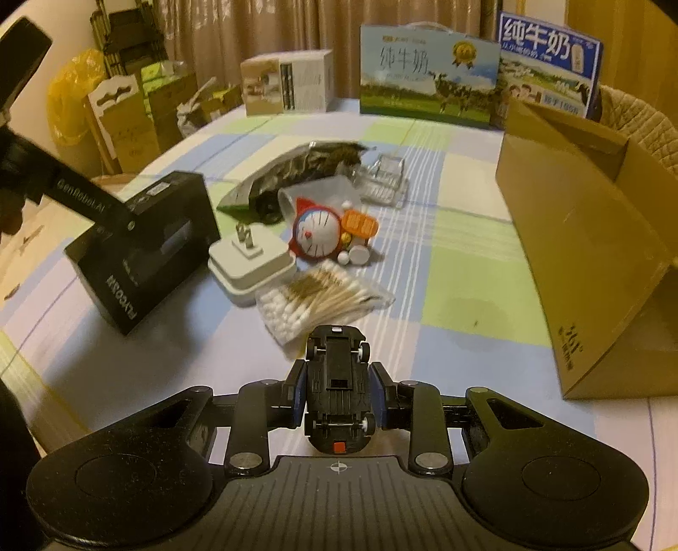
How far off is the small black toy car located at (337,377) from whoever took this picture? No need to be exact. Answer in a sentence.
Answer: The small black toy car located at (337,377) lies at roughly 13 cm from the camera.
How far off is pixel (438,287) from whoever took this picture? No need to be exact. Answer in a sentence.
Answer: Pixel (438,287) lies at roughly 25 cm from the camera.
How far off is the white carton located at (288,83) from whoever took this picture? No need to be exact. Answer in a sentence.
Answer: The white carton located at (288,83) lies at roughly 54 cm from the camera.
